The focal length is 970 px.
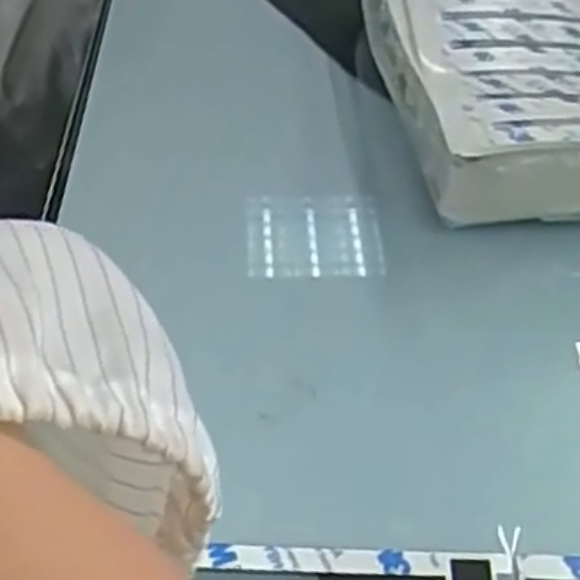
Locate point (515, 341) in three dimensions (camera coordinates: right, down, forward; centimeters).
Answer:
(9.6, 2.2, 40.8)

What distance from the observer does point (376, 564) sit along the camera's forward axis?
0.790 ft

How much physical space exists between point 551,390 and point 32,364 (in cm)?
30.4

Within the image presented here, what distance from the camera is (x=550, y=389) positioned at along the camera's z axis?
419 millimetres

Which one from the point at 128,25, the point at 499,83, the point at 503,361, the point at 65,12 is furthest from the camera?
the point at 65,12

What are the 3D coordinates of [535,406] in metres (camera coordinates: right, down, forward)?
(0.111, 0.053, 0.428)

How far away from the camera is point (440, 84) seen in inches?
14.61

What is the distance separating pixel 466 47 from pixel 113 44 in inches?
16.85

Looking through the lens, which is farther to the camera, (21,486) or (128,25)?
(128,25)

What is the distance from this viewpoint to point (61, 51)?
3.054 feet

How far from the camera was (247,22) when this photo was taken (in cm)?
56.0

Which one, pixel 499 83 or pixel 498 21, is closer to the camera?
pixel 499 83

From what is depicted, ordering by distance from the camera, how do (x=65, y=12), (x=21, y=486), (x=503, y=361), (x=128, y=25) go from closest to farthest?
(x=21, y=486), (x=503, y=361), (x=128, y=25), (x=65, y=12)

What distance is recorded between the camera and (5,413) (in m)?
0.150

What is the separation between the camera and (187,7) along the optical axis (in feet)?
2.143

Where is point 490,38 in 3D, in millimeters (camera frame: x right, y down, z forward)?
(85, -106, 410)

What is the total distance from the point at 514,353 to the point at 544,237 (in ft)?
0.231

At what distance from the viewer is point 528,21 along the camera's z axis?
42.8 centimetres

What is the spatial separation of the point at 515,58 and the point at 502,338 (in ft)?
0.379

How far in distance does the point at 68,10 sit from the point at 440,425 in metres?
0.629

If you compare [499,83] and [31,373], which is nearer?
[31,373]

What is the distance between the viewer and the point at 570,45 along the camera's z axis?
40.6cm

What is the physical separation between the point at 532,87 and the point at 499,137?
0.050 m
